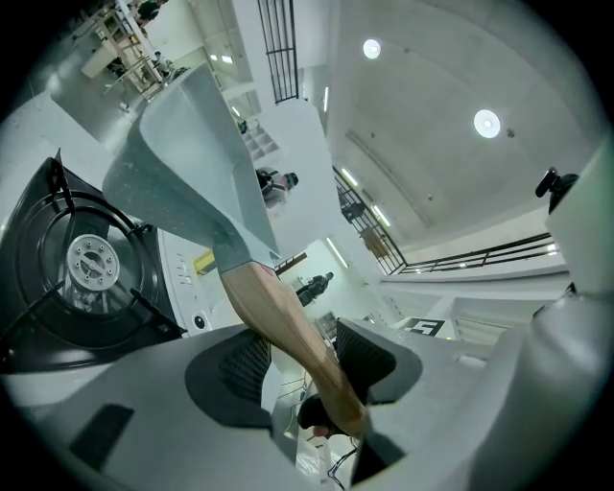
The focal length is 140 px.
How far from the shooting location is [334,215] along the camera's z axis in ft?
8.425

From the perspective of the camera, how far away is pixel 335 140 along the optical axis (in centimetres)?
586.6

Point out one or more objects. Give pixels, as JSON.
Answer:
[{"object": "handle", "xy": [289, 321]}, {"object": "black burner", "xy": [91, 264]}, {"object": "pan", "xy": [183, 174]}]

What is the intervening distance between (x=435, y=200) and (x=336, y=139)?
4.965m

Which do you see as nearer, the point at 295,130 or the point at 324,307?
the point at 295,130

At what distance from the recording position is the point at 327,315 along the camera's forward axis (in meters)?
4.590

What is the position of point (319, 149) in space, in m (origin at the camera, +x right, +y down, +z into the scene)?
(0.298, -2.118, 2.798)

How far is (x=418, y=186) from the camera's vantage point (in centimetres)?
431.0

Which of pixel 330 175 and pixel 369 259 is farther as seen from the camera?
pixel 369 259

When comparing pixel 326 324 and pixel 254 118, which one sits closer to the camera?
pixel 254 118

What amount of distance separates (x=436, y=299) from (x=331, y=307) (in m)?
3.458

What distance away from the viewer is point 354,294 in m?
4.767

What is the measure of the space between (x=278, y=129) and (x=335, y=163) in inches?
195.66

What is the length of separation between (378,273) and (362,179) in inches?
192.67

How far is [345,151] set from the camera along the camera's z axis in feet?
20.623

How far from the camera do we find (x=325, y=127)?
16.320 feet

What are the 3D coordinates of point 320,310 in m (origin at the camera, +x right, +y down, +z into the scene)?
(0.492, 2.141, 4.618)

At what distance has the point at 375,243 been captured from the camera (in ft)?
13.625
